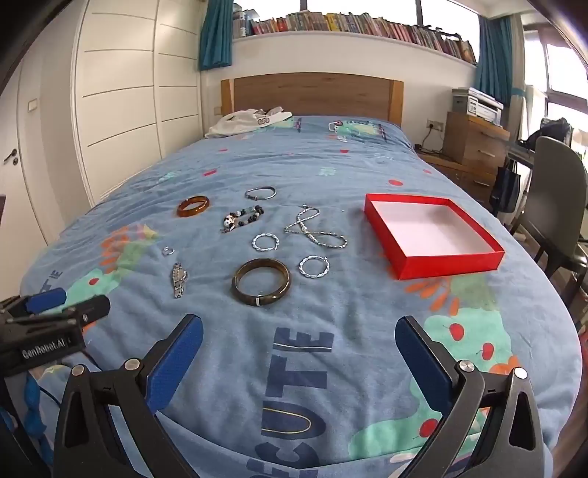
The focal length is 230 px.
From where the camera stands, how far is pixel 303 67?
144.4 cm

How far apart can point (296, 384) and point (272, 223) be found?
26.8 centimetres

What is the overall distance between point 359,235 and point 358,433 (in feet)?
0.92

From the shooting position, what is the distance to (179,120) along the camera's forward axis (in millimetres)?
1479

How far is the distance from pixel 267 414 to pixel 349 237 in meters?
0.27

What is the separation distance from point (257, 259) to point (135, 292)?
0.625 ft

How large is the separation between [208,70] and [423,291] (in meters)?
2.38

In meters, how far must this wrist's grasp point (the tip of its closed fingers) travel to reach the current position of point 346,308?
0.13

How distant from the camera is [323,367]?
19.5cm

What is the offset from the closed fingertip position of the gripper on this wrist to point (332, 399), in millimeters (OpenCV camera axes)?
(28, 98, 42)

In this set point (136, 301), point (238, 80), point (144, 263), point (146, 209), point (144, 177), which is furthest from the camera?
point (238, 80)

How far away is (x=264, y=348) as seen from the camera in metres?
0.21

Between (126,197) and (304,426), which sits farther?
(126,197)

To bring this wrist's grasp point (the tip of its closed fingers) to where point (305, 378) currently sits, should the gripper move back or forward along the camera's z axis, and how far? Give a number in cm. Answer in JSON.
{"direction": "forward", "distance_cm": 5.9}

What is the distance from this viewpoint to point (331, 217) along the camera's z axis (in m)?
0.39

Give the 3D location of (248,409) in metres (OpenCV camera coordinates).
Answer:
(-0.047, 0.145, 0.167)

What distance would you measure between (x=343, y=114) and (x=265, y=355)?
74.85 inches

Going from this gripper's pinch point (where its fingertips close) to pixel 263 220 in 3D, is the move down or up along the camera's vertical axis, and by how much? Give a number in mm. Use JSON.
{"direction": "up", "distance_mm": 90}

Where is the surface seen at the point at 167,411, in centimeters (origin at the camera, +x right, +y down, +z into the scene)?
(-12.9, 15.7, 15.1)

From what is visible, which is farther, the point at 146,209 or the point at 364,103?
the point at 364,103

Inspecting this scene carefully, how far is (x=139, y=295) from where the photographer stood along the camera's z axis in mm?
256

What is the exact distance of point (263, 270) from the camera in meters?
0.30

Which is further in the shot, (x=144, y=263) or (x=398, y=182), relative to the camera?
(x=398, y=182)

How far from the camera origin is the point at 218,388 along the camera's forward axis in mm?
179

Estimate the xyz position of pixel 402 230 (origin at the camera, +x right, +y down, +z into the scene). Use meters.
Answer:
(0.187, -0.037, 0.379)

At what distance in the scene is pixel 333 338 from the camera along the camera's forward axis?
21.8cm

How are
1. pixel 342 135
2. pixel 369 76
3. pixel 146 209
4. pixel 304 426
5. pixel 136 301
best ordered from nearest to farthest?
pixel 304 426
pixel 136 301
pixel 146 209
pixel 342 135
pixel 369 76
